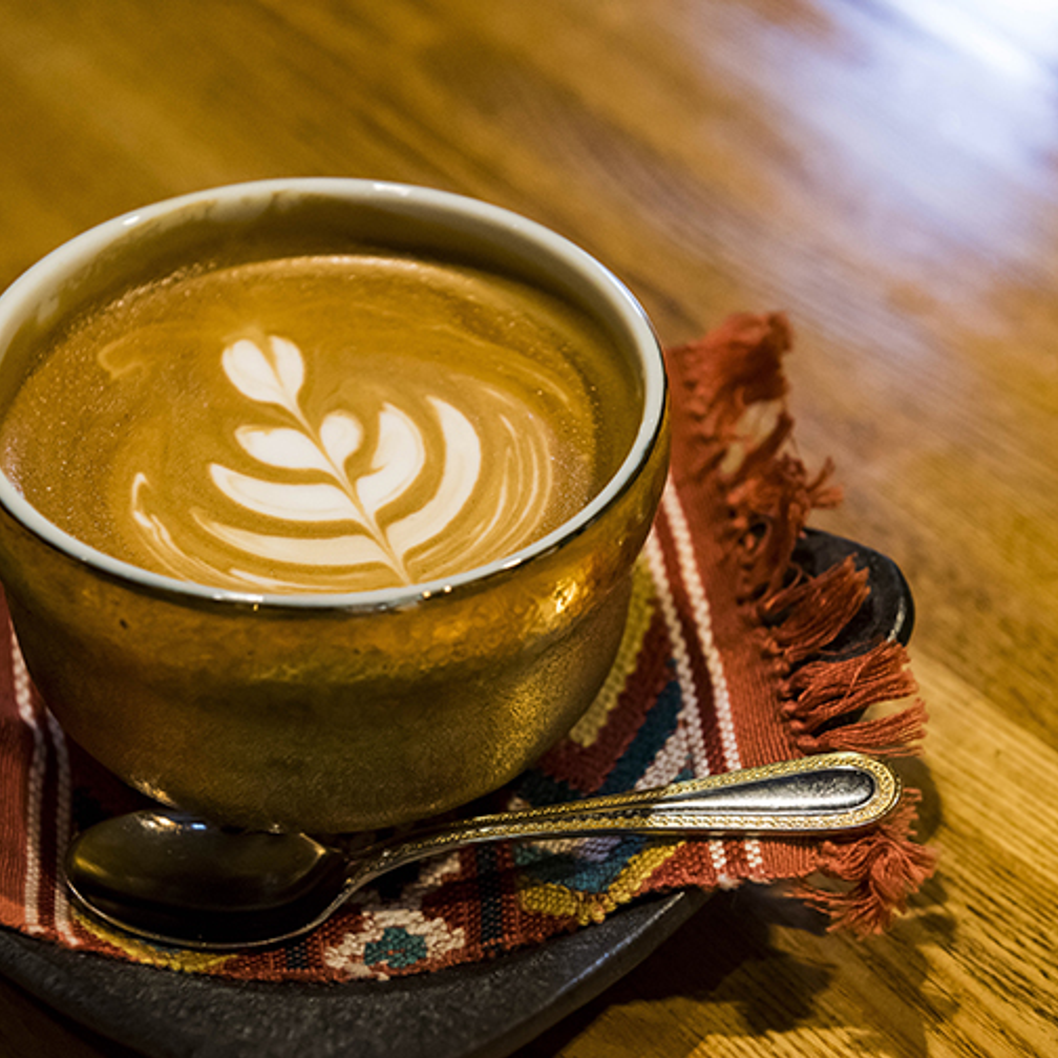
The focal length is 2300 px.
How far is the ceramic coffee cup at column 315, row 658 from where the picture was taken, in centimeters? approximately 32.8 cm
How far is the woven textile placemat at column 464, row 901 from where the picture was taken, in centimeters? approximately 36.4 cm
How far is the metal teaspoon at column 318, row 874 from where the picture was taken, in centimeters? approximately 35.9 cm
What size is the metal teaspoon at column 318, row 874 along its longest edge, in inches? approximately 5.1 in
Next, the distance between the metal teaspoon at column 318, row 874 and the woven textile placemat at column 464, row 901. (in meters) approximately 0.024 m
